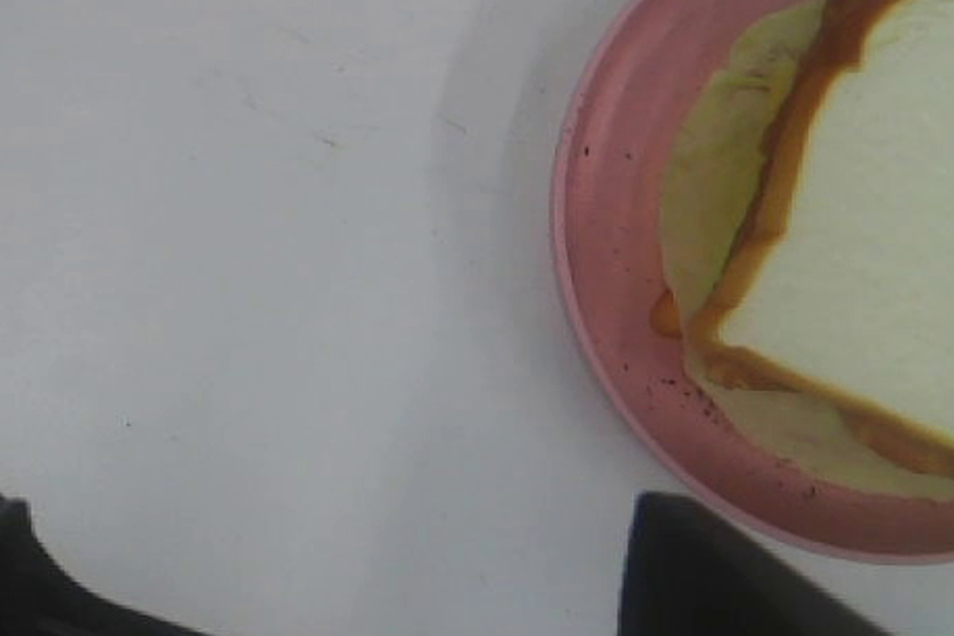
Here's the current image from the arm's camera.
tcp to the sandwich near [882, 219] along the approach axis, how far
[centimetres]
18.3

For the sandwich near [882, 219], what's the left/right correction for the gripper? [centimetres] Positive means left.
-16.1

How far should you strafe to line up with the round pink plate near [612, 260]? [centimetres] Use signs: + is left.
-9.7

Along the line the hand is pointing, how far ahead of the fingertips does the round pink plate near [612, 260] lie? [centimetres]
22.0

